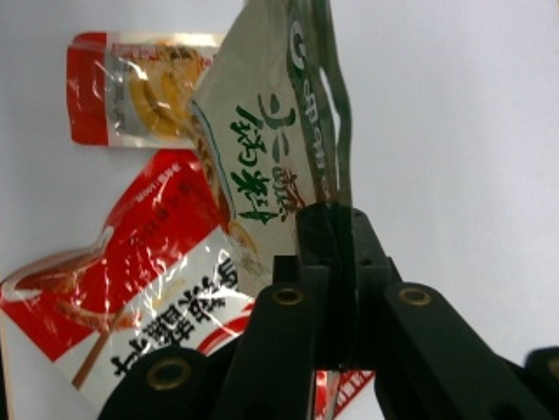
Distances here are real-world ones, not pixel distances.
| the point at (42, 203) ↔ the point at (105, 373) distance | 11.9 centimetres |
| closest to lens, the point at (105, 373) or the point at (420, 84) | the point at (105, 373) |
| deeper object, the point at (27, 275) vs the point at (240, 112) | the point at (27, 275) |
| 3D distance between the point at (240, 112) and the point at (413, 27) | 27.4 centimetres |
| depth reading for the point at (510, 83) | 34.3 centimetres |
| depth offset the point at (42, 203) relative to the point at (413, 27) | -6.9 centimetres |
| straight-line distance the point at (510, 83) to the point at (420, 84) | 9.7 centimetres |
